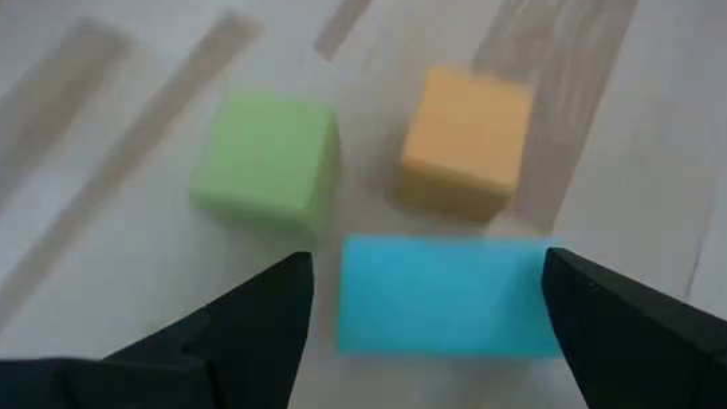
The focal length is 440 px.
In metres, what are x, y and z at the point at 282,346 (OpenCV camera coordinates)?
(-0.016, 0.028, 0.086)

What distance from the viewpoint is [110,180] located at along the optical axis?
5.28 inches

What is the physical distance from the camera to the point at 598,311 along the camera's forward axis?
0.078 metres

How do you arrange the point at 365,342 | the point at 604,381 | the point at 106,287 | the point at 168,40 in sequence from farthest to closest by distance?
1. the point at 168,40
2. the point at 106,287
3. the point at 365,342
4. the point at 604,381

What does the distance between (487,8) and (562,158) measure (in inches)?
2.54

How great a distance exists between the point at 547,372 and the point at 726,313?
5.8 centimetres

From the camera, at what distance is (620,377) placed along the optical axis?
0.073 meters

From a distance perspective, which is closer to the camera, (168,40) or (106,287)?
(106,287)

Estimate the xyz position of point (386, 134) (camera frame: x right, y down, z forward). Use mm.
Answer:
(8, -22, 139)

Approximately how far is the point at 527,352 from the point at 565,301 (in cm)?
1.9

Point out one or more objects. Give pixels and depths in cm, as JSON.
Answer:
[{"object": "light blue block", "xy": [443, 297], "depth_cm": 10.6}]

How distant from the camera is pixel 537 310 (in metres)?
0.105

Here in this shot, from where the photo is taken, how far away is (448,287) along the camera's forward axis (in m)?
0.106

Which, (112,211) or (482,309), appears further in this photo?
(112,211)

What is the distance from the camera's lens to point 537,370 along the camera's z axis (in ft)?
0.377

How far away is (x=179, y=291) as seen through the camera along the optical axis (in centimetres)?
12.3

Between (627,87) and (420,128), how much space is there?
9.0 centimetres

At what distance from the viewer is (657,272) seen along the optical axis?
124 mm
